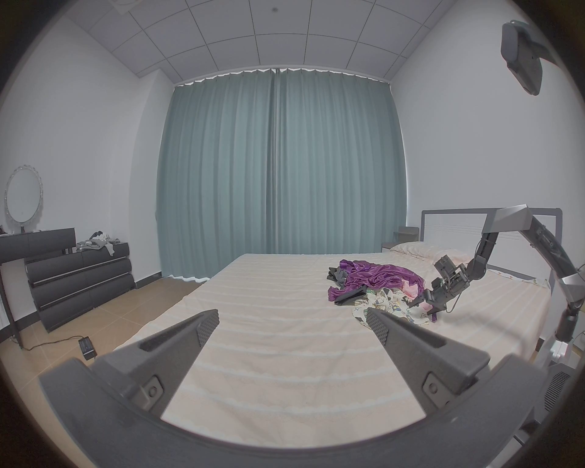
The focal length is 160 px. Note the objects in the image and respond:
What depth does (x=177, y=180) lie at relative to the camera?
66.92 inches

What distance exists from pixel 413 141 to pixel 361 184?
0.93 metres

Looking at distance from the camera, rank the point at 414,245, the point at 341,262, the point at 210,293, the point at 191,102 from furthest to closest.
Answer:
1. the point at 191,102
2. the point at 414,245
3. the point at 341,262
4. the point at 210,293

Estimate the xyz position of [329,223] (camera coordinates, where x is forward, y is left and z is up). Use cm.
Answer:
(178.0, -44.0, 11.7)

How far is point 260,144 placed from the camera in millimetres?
1686

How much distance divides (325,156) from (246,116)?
110.5cm

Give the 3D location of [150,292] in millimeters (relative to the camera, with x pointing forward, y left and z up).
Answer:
(1365, 1604, -674)

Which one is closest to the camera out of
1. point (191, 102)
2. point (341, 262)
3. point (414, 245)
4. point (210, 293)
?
point (210, 293)

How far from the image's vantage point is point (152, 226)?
1.65 meters

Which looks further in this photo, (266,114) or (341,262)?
(266,114)

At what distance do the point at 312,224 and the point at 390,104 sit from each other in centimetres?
214.3

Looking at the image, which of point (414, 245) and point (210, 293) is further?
point (414, 245)

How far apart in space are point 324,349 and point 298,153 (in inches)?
71.82

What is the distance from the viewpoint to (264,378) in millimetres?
260

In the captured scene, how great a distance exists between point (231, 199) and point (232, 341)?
1.64m

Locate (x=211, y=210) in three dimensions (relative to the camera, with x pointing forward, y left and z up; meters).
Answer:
(1.766, 0.960, 0.272)

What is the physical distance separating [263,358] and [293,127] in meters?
2.08

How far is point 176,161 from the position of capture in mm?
1670

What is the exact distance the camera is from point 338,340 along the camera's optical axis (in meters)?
0.38

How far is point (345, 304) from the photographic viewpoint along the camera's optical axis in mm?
569

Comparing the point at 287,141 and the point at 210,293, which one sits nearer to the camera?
the point at 210,293

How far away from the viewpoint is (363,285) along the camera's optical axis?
1.901 feet

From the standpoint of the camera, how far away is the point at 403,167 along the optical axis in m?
1.74
